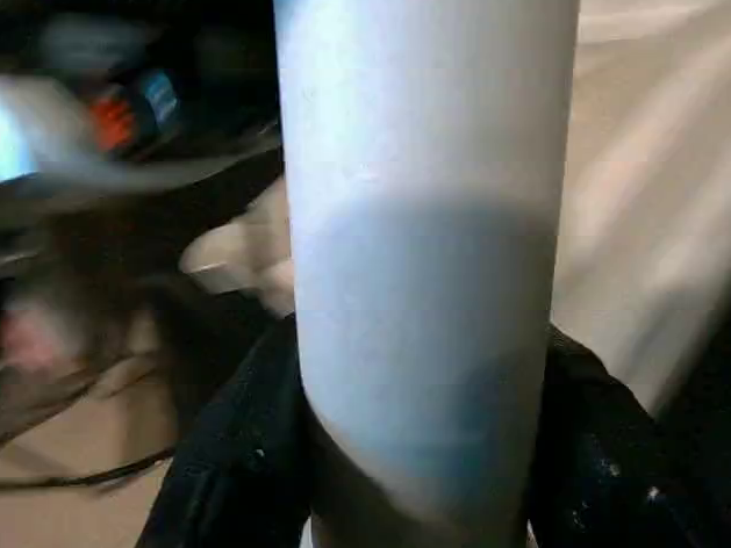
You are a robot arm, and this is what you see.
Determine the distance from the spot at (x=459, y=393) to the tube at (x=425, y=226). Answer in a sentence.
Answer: Taking depth into account, the spot at (x=459, y=393) and the tube at (x=425, y=226) are 1.0 inches apart.
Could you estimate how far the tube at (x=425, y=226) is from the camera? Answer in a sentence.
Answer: The range from the camera to the tube at (x=425, y=226) is 2.2 inches.
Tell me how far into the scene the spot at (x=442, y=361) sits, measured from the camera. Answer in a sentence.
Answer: The range from the camera to the spot at (x=442, y=361) is 2.5 inches.
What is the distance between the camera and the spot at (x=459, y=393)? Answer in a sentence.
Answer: From the lens, the spot at (x=459, y=393) is about 2.5 inches away.
